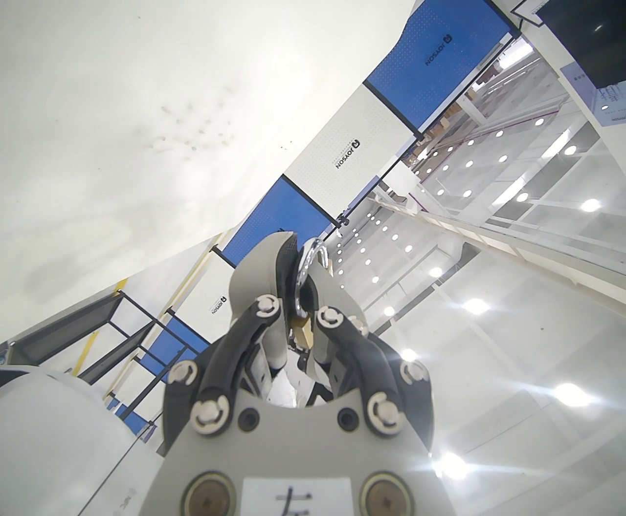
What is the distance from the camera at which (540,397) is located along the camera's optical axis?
5273 mm

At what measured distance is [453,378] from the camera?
7083mm

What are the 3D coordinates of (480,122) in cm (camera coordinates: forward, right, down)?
(973.5, 774.2, -595.9)

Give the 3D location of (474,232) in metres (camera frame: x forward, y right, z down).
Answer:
(7.754, 5.768, -0.900)

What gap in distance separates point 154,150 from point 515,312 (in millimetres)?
9154

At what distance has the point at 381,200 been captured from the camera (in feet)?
35.996

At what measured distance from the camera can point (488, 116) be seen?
9.777 m

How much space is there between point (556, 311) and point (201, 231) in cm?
881.3

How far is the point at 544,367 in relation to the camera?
5472 millimetres

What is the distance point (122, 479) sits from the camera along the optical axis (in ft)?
1.030

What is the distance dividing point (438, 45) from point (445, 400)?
8.627 metres

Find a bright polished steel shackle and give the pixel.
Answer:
[307, 264]

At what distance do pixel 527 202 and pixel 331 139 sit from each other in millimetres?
8286

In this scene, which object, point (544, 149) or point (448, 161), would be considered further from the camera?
point (448, 161)

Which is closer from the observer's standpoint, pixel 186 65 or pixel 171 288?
pixel 186 65

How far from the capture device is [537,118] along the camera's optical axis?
7.785m

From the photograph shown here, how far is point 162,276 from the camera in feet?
9.543

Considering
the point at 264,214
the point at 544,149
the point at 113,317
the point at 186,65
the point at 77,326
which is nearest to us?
the point at 186,65
